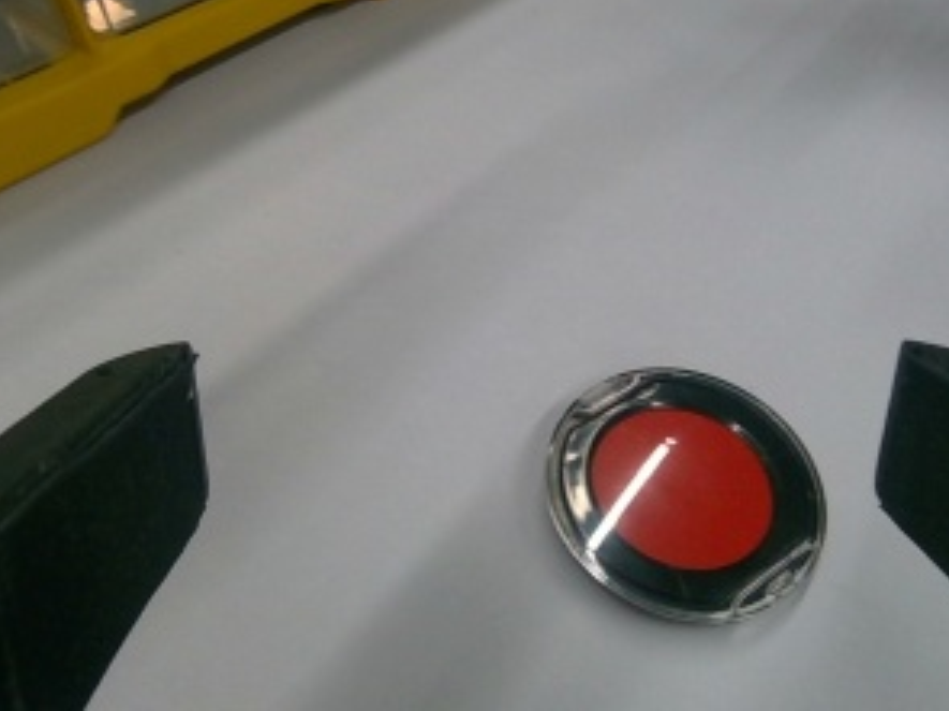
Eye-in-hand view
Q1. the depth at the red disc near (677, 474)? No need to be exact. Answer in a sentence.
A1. The distance between the lens and the red disc near (677, 474) is 16 centimetres.

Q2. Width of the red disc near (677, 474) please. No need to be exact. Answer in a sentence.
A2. Width-wise, the red disc near (677, 474) comes in at 4 centimetres.

